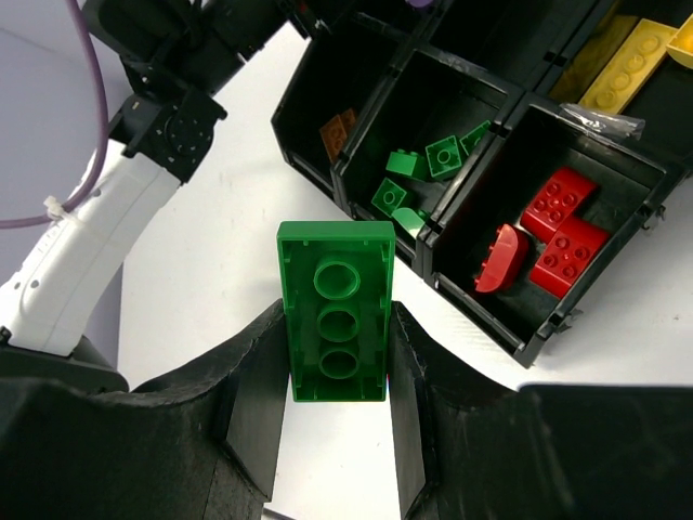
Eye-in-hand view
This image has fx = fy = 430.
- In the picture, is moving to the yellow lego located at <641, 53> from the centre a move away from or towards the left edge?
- away from
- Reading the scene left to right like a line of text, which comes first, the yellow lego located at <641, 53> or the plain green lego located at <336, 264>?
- the plain green lego
